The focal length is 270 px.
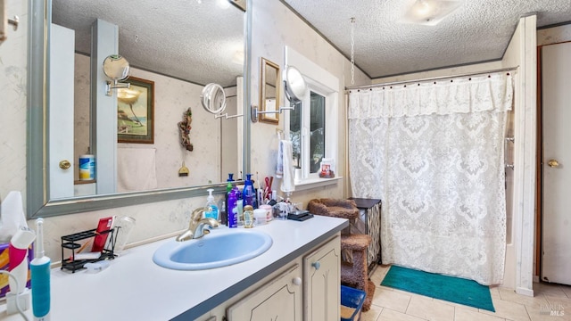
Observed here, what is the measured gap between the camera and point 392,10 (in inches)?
86.3

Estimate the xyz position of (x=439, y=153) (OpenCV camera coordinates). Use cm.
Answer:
(148, -6, 264)

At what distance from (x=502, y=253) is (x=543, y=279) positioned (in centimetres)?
54

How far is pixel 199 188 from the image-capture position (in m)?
1.40

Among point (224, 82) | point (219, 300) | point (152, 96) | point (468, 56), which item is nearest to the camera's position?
point (219, 300)

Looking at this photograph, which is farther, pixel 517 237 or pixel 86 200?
pixel 517 237

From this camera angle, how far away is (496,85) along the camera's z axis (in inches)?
93.0

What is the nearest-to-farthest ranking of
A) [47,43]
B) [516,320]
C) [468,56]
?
[47,43], [516,320], [468,56]

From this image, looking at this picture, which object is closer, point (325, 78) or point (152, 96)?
point (152, 96)

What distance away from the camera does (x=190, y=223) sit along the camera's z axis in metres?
1.21

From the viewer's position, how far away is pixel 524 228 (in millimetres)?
2281

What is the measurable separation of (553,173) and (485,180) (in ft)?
2.18

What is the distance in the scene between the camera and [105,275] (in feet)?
2.78

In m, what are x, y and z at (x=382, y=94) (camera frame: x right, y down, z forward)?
(1.00, -0.68, 2.84)

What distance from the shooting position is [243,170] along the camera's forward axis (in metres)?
1.67

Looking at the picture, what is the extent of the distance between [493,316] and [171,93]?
103 inches

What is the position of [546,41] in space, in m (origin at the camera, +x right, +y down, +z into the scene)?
(2.46, -1.12, 2.58)

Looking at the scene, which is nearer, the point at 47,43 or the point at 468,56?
the point at 47,43

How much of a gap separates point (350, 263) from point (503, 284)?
1.45 meters

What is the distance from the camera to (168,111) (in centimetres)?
128

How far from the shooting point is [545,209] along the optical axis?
99.2 inches

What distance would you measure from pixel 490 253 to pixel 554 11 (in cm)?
212

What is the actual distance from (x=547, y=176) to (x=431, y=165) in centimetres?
100
